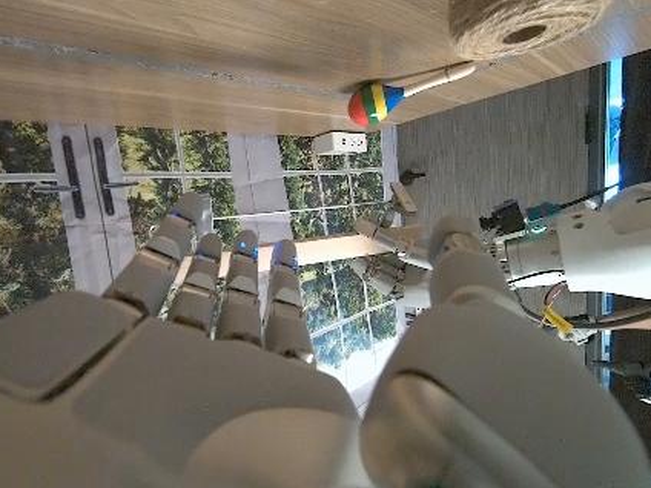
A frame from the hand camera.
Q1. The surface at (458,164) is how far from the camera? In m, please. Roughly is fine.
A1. 2.07

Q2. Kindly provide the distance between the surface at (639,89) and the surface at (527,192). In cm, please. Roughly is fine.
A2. 52

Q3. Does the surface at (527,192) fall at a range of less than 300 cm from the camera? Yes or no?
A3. Yes.

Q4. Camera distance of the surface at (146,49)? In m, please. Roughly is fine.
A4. 0.35

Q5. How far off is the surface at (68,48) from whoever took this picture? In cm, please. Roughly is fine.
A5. 32

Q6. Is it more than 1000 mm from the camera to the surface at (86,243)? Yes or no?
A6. No.

